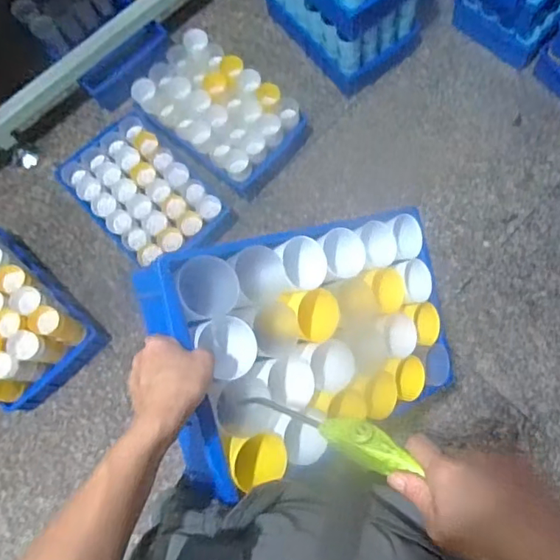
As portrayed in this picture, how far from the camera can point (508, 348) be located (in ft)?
4.08

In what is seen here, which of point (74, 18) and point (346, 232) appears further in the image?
point (74, 18)

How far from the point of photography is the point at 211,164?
142.5cm

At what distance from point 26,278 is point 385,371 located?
904mm

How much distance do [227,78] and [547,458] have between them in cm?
127.8

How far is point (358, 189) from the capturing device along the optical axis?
145.1 cm

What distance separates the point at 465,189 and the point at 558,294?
14.96 inches

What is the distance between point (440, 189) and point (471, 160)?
0.14 meters

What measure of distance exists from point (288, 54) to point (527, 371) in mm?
1163

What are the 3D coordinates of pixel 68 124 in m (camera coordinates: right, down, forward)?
(-0.593, -0.443, 1.660)

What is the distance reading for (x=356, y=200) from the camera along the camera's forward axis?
56.69 inches

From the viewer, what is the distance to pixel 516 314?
4.131ft

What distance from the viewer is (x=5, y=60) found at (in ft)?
5.67

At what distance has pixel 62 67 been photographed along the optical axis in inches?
64.61

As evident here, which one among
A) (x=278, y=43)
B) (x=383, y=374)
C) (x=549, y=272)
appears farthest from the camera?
(x=278, y=43)

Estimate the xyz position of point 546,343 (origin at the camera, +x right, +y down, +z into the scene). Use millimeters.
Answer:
(684, 161, 1225)

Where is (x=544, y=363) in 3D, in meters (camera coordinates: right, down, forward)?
(0.672, 0.212, 1.213)

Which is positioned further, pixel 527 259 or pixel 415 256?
pixel 527 259

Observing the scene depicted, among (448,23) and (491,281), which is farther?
(448,23)

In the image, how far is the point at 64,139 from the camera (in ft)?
5.40

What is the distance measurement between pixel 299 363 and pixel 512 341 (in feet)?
2.83

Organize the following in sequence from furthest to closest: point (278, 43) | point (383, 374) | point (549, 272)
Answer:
point (278, 43), point (549, 272), point (383, 374)

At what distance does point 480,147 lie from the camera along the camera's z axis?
4.718 ft
